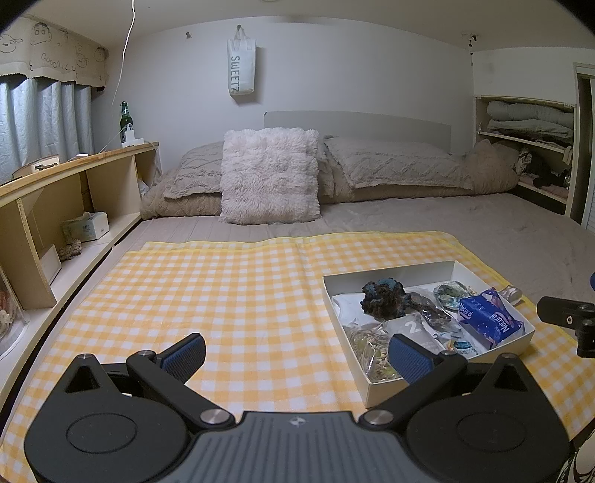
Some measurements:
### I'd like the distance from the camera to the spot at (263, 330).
473 mm.

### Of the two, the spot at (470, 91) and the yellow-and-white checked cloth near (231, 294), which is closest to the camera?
The yellow-and-white checked cloth near (231, 294).

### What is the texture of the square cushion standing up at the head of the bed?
It looks fluffy and tufted, like soft shaggy fur.

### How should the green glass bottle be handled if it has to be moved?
Grip it gently but firmly and keep it upright, since glass can break if dropped.

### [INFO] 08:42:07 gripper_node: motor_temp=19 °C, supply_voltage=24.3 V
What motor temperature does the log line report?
The log line reports a motor temperature of 19 °C.

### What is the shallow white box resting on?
The checked cloth on the bed

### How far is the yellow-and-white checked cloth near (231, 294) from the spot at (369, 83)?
1372 mm.

